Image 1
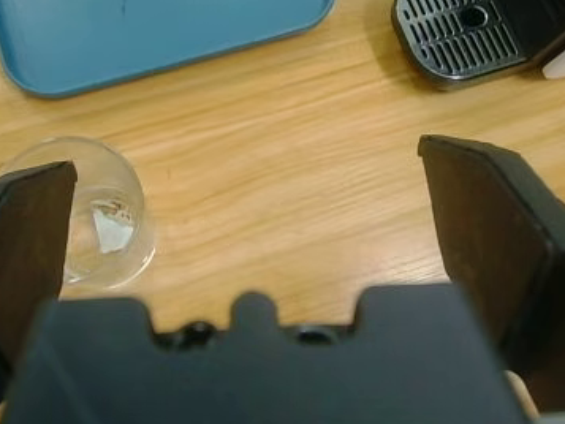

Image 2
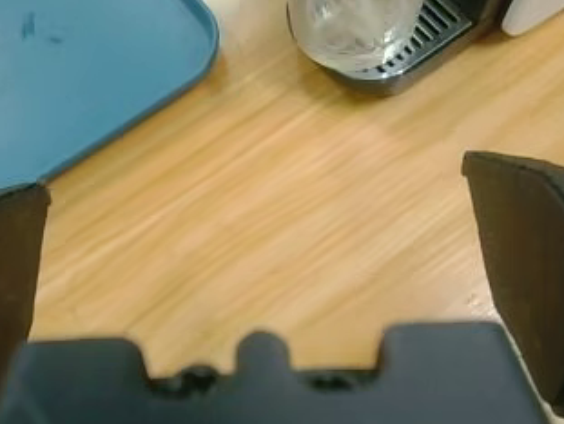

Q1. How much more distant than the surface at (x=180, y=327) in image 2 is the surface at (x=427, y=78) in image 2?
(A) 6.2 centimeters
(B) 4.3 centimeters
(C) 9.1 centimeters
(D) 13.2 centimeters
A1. B

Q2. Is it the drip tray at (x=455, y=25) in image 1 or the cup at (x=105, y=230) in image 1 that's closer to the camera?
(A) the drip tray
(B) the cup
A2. B

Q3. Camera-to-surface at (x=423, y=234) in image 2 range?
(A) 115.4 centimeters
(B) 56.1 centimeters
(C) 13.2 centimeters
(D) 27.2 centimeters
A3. D

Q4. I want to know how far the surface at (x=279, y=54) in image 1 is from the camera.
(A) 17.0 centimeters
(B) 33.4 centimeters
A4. B

